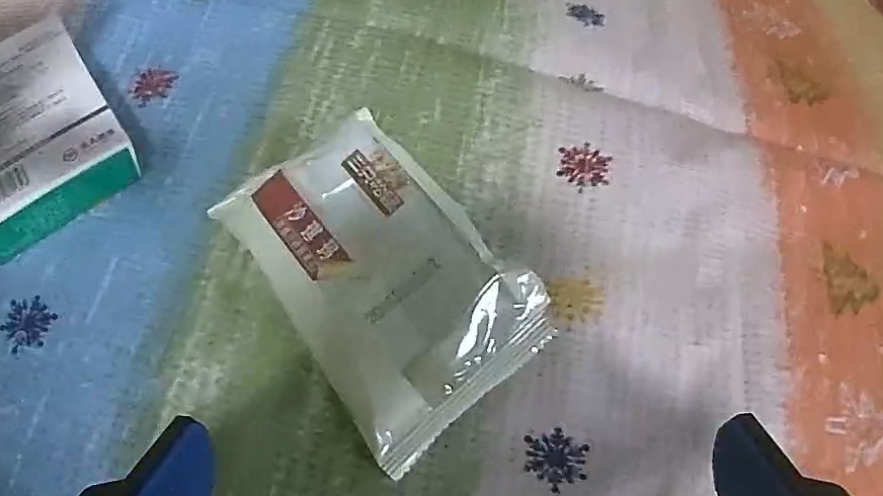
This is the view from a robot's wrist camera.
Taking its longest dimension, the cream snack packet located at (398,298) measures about 0.098 meters.
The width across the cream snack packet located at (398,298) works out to 0.062 meters.
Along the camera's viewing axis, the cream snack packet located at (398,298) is 0.186 meters out.
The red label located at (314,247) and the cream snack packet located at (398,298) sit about 0.031 meters from each other.
